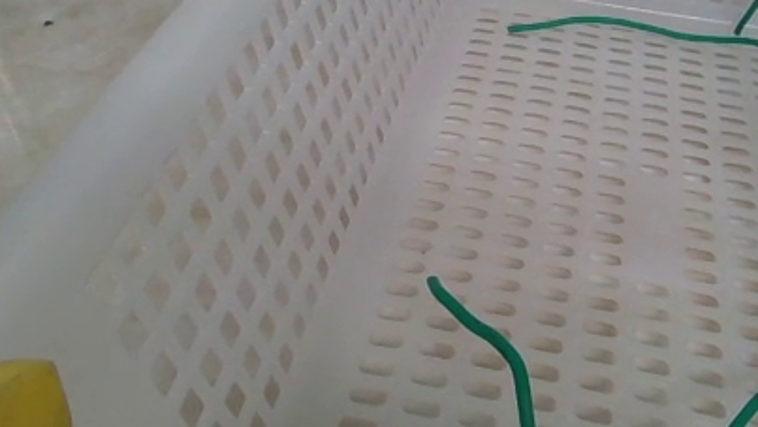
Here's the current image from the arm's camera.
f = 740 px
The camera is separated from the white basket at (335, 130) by 23.4cm.
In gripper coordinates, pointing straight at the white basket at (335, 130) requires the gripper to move down.
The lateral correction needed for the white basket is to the left.
